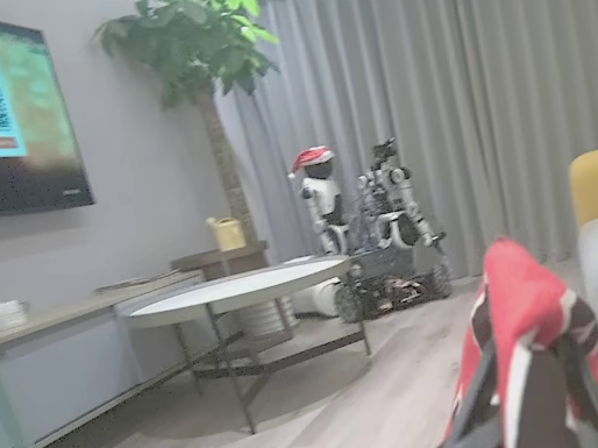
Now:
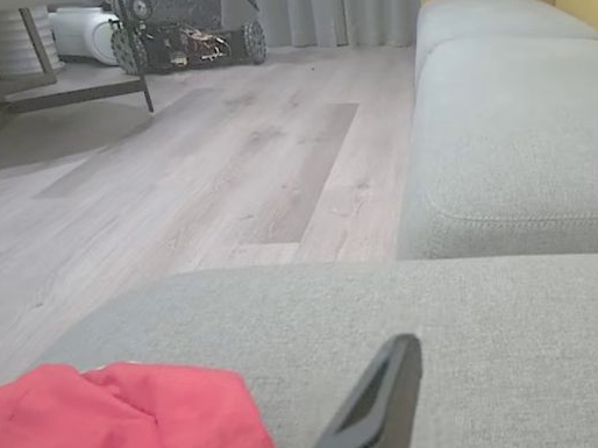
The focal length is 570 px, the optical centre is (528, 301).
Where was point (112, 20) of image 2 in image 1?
[334, 282]
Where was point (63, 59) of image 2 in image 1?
[297, 317]
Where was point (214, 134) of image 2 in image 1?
[421, 369]
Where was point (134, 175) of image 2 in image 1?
[363, 417]
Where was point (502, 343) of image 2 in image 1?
out of view
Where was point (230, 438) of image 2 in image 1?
out of view
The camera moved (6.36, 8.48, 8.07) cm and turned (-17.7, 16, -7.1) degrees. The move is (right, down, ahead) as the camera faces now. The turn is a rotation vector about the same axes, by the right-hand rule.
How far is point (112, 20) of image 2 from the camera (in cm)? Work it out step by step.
Match in image 1: (334, 282)
Lens distortion: too large to triangulate
Estimated depth ≈ 257.0 cm
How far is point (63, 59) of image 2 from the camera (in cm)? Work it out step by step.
Match in image 1: (297, 317)
Lens distortion: too large to triangulate
Estimated depth ≈ 277.1 cm
